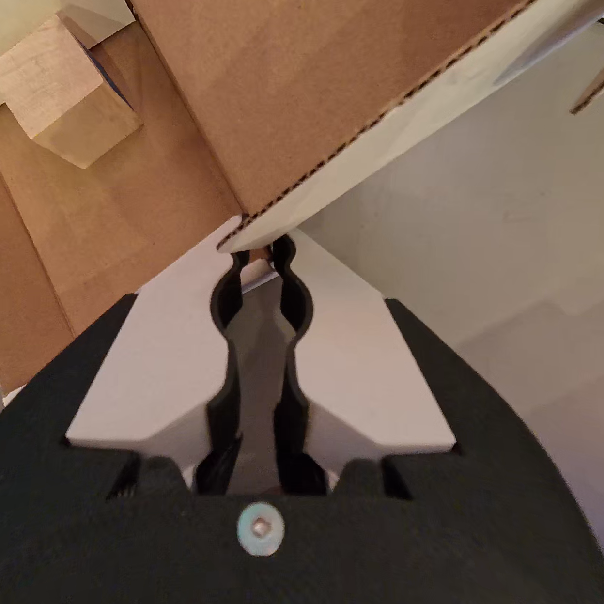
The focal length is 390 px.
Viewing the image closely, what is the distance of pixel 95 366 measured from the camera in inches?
2.92

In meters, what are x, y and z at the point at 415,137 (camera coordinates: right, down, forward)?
(0.030, -0.045, 0.104)

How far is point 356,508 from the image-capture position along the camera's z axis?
2.22 inches

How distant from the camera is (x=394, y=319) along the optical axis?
93mm

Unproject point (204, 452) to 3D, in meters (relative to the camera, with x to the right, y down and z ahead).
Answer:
(-0.019, 0.027, 0.075)

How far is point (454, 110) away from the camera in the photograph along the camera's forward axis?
0.099 metres

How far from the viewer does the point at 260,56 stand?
0.355ft

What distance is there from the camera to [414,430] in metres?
0.071

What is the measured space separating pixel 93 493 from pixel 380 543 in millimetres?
40

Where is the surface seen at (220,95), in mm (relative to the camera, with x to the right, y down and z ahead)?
(-27, -68, 117)

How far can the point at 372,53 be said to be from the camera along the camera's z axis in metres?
0.095

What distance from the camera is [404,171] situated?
177 millimetres

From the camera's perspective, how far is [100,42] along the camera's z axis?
0.571 ft
